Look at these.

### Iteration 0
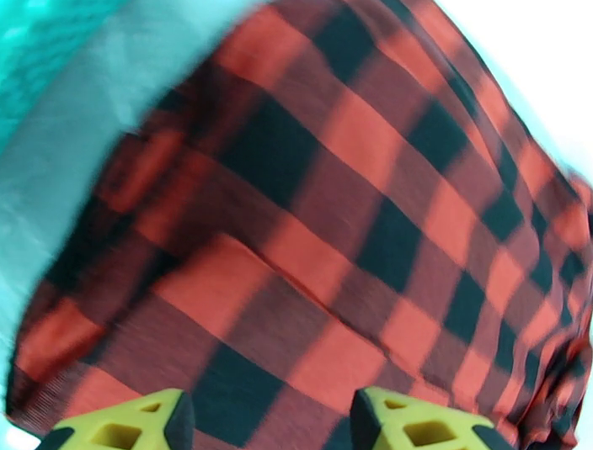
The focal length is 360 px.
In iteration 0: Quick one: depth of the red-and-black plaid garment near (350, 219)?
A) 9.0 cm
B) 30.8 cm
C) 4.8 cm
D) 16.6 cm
D) 16.6 cm
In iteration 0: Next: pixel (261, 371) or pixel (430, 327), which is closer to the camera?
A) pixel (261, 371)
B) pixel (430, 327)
A) pixel (261, 371)

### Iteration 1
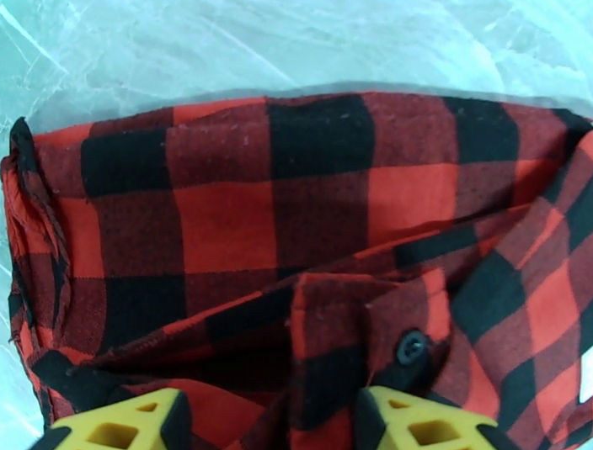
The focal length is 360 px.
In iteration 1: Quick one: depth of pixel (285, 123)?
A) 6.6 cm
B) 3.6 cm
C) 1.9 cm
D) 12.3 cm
D) 12.3 cm
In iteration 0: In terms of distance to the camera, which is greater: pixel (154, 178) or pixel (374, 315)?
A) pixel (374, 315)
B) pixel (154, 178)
A) pixel (374, 315)
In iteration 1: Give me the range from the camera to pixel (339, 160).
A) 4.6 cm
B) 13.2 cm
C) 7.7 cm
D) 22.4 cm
B) 13.2 cm
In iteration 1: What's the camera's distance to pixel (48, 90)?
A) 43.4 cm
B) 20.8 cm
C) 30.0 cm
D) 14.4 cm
D) 14.4 cm
